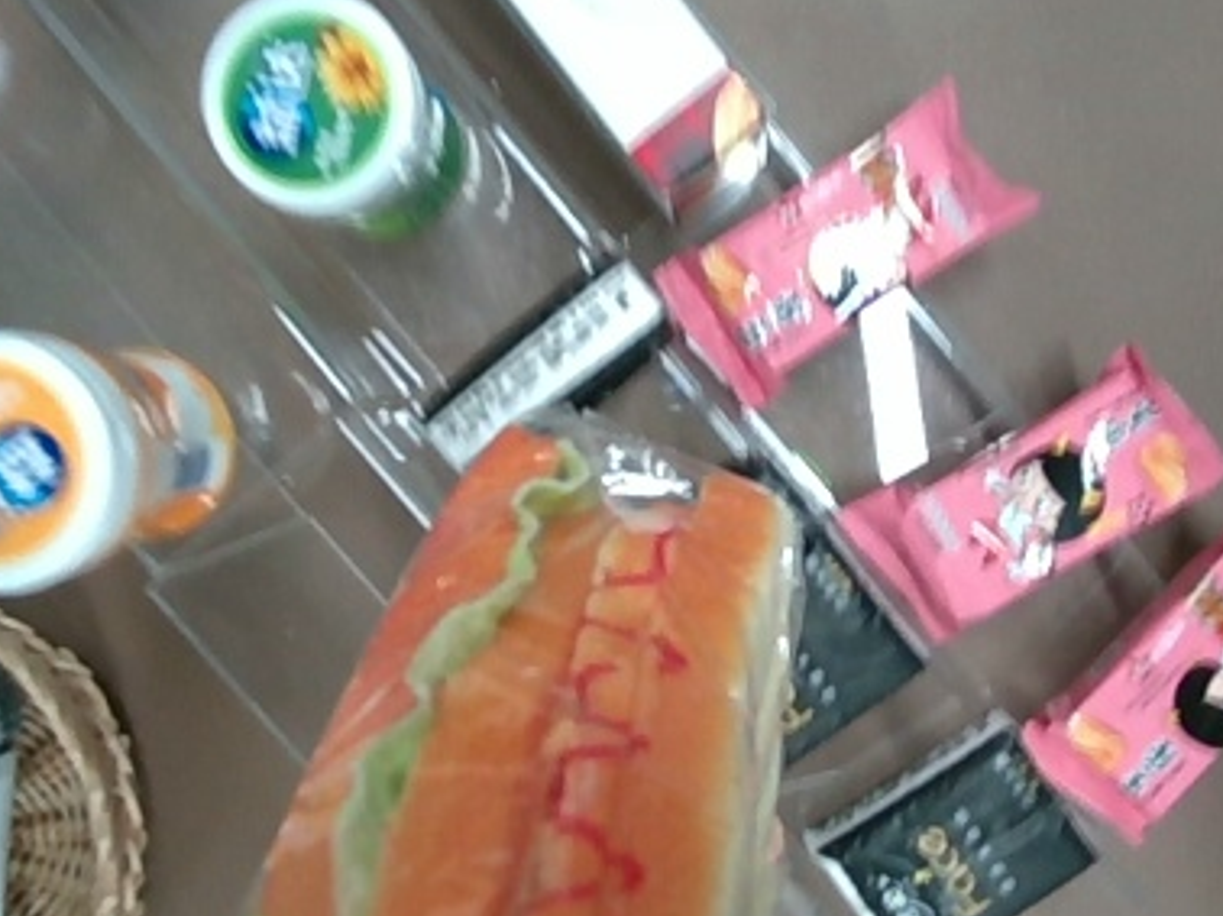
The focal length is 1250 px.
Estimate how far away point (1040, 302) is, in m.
0.485
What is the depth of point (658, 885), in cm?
10.7
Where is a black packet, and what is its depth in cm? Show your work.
Position in the image: (952, 849)
Endpoints: (859, 908), (1047, 788)
Apparent size = √((1047 − 859)² + (908 − 788)²) = 223 px
Actual size ≈ 6.9 cm
Distance = focal length × actual size / apparent size = 1250 × 6.9 / 223 = 38.7 cm
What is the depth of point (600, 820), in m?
0.112
